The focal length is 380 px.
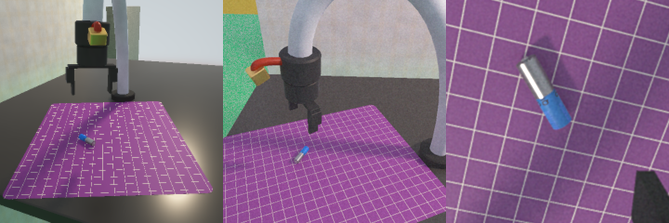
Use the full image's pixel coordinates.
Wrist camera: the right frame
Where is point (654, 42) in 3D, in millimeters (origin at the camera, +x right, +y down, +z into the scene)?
(62, -45, 254)

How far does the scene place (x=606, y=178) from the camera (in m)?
0.28

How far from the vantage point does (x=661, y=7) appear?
0.812 feet

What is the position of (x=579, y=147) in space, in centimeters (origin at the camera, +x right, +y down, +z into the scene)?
(1.5, 2.6, 27.2)

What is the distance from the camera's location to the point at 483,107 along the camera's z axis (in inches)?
10.03

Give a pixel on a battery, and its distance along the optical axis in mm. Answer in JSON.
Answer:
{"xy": [543, 91], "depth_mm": 241}

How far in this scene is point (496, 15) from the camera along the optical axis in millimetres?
238

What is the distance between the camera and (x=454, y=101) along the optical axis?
0.25 m

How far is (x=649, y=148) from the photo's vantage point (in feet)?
0.91

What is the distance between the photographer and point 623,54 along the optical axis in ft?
0.83

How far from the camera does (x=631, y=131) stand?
0.27 m
